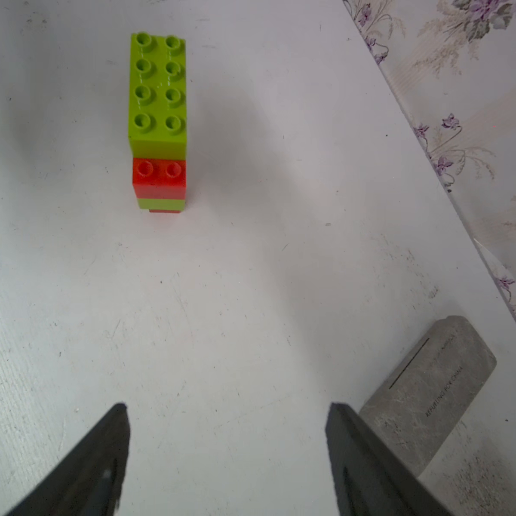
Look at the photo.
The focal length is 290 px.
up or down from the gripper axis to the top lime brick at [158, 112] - Up
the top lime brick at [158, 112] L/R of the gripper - Left
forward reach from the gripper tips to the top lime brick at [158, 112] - 13.8cm
